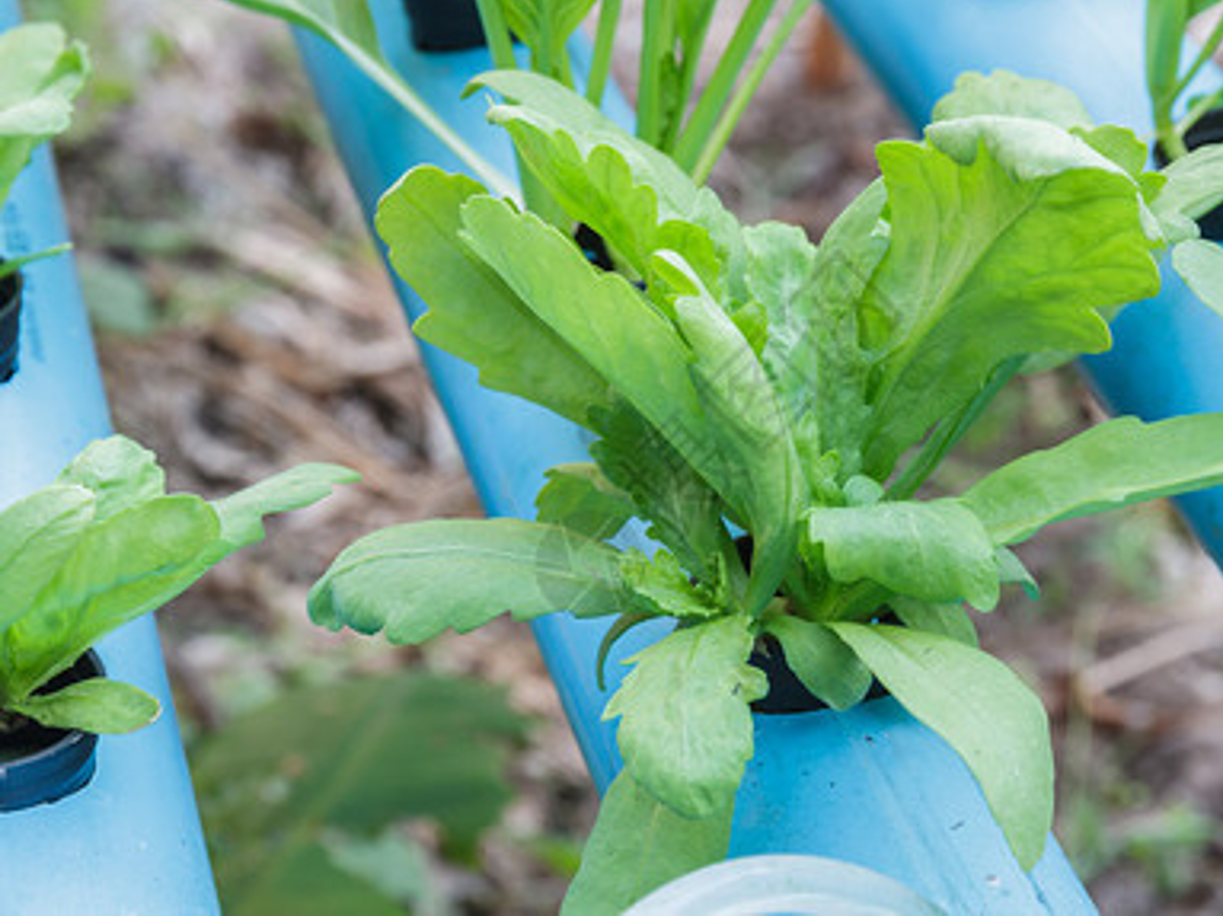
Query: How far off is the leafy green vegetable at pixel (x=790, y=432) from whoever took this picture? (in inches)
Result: 27.4 in
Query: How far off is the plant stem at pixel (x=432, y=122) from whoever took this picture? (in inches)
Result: 35.1 in
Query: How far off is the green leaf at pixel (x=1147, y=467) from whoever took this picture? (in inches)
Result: 27.0 in
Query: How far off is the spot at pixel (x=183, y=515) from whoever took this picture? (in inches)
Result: 26.5 in
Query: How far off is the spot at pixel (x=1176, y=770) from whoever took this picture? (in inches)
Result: 47.4 in
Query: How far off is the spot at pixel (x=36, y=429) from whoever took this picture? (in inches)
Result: 32.0 in
